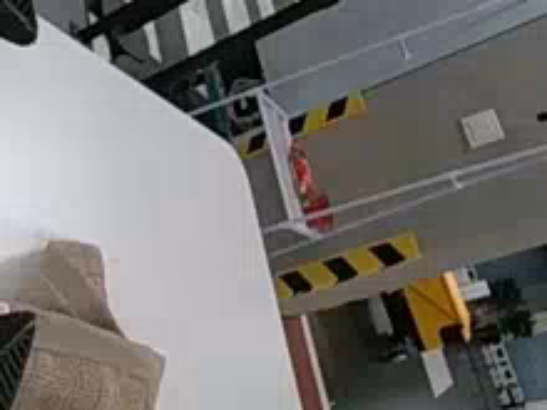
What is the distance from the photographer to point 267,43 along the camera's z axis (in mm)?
2450

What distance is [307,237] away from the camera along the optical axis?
2.120 meters

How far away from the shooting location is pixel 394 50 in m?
2.179

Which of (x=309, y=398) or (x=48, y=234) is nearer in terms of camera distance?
(x=48, y=234)

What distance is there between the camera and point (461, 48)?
6.950ft

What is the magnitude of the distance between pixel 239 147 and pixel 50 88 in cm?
209.4

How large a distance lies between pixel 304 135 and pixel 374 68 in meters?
0.396

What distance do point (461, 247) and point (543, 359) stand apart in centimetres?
1379.0

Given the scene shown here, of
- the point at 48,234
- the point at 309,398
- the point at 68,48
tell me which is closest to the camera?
the point at 48,234

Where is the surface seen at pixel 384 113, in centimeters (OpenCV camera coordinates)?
(43.9, -36.9, 215.8)

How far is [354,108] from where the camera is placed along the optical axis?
2.213 meters

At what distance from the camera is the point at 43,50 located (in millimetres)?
341

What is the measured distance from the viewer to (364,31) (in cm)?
227.9

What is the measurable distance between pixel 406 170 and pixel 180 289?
1.781 meters

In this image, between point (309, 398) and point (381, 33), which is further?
point (309, 398)

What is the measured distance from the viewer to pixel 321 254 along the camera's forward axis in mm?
2115

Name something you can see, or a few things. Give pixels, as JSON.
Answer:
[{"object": "towel", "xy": [88, 396]}]

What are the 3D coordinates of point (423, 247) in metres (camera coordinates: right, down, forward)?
(0.548, 0.153, 2.011)
